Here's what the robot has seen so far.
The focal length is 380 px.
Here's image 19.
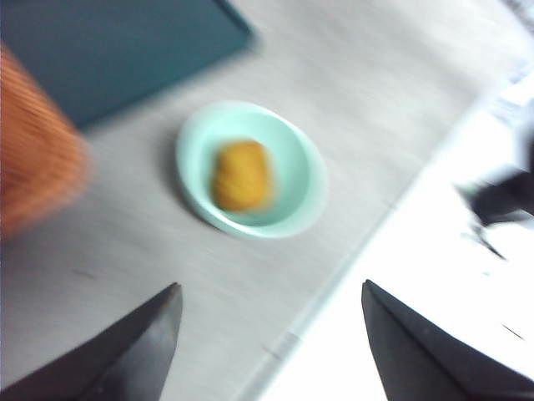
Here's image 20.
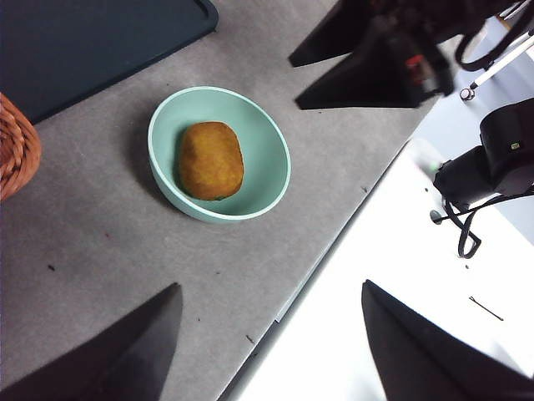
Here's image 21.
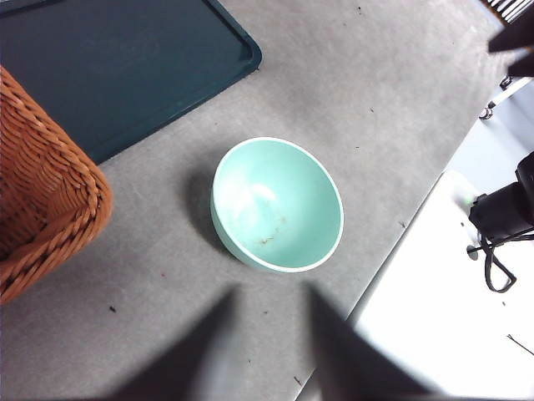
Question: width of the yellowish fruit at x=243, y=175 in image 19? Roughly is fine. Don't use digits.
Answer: two inches

